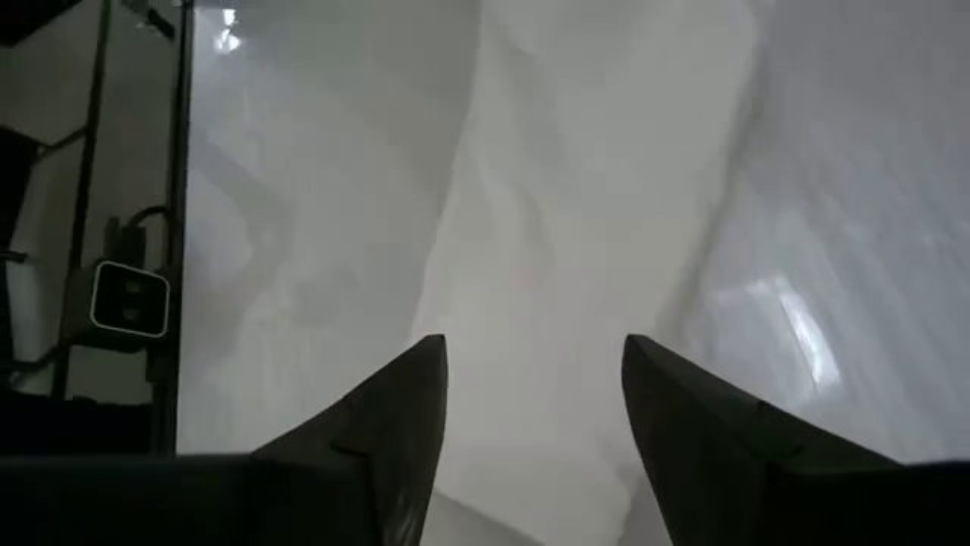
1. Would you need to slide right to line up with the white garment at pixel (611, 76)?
yes
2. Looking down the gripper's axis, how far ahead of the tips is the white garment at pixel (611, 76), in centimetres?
18.2 centimetres
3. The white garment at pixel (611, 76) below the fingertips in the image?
no
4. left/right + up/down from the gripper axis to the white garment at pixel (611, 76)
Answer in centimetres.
right by 5.3 centimetres / up by 6.3 centimetres
